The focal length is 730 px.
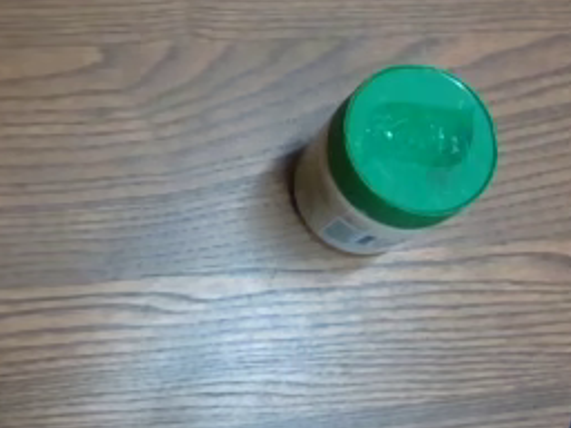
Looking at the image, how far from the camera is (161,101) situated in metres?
0.36

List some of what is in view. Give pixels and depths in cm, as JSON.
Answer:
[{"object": "jar", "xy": [402, 159], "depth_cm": 29.2}]

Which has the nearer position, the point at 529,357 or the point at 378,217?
the point at 378,217

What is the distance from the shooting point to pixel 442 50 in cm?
40.9

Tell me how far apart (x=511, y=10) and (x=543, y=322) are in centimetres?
17.7

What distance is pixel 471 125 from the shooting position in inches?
11.94

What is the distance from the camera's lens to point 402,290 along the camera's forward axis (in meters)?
0.37

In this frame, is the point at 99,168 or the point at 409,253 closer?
the point at 99,168

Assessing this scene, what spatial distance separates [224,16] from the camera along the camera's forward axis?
15.12 inches

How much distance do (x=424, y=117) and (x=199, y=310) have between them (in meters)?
0.14

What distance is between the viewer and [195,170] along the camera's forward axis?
0.36 metres

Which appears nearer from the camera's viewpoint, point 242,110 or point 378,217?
point 378,217

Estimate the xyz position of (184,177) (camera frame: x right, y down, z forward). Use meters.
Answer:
(-0.051, -0.018, 0.358)

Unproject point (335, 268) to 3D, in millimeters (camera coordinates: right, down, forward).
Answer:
(24, 27, 364)

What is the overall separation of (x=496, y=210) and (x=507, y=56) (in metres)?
0.09

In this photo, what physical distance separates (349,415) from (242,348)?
0.06m

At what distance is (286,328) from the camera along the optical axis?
351 mm

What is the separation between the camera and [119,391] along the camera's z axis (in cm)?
32.7
